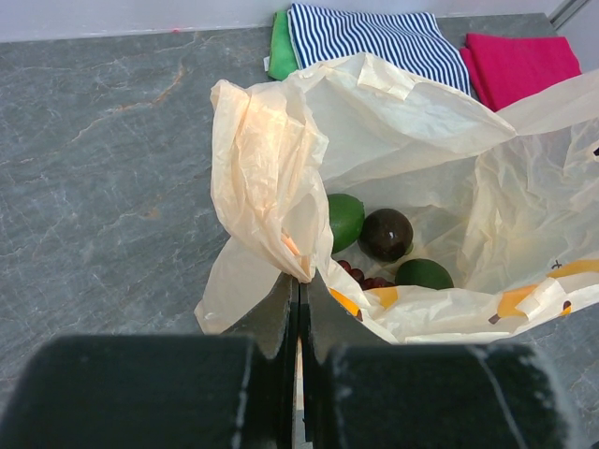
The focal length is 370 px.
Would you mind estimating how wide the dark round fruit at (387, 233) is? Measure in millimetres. 48 millimetres
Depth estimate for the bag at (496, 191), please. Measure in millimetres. 302 millimetres
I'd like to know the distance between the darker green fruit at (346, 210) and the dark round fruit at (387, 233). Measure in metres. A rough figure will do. 0.04 metres
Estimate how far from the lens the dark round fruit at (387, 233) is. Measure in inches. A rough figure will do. 13 inches
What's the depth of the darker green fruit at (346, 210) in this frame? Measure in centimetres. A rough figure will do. 34 centimetres
